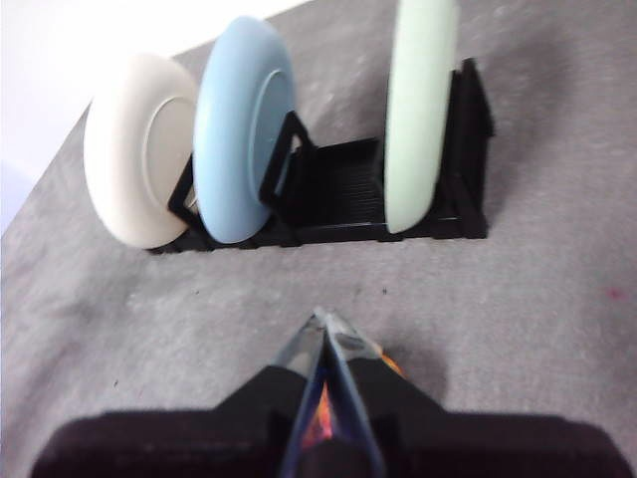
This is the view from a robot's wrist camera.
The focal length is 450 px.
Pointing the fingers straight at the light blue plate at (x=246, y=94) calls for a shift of 5.8 centimetres left and 5.1 centimetres up.
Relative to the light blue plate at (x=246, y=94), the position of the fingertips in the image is lower.
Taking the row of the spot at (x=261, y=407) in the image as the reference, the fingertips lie above it.
